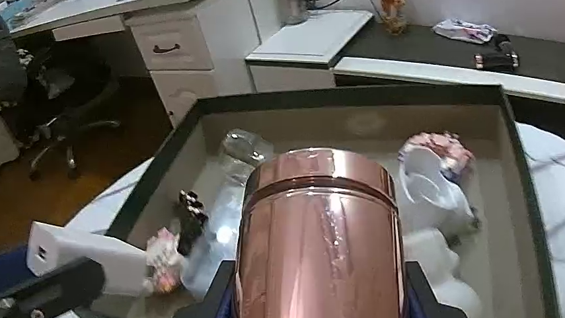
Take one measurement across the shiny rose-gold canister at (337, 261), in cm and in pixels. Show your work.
Actual size: about 4.2 cm
Opposite edges: (236, 261), (402, 261)
Size in the image = 402 - 236 = 166 px
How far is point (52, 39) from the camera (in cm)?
147.4
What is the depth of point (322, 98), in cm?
34.2
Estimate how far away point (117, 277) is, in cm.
15.0
